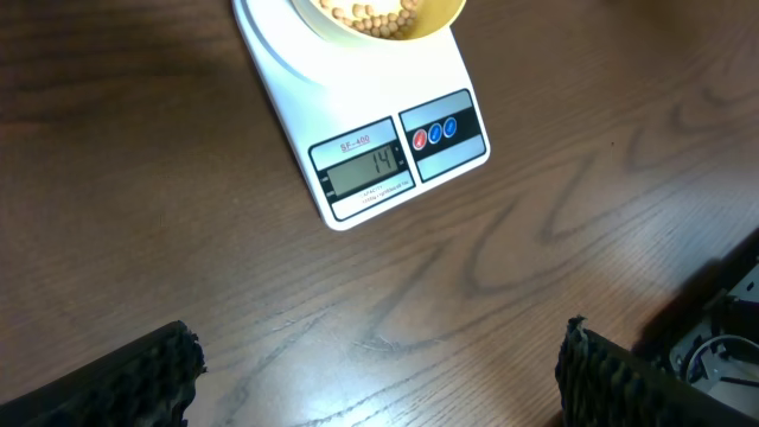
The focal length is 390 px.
**What would it take, sideways and vertically, for the arm to point at the pale yellow bowl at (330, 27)? Answer in centimetres. Return JSON. Positive means right and up.**
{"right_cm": -2.9, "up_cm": 7.1}

**Give me the in-plane correction for aiming the gripper at the scale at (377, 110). Answer in centimetres. Return JSON. Positive means right and up.**
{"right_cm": -0.4, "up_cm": 1.7}

**How far ahead, along the approach direction, is the pale yellow bowl from the gripper fingers? Answer in centimetres. Return JSON.**
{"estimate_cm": 16.7}

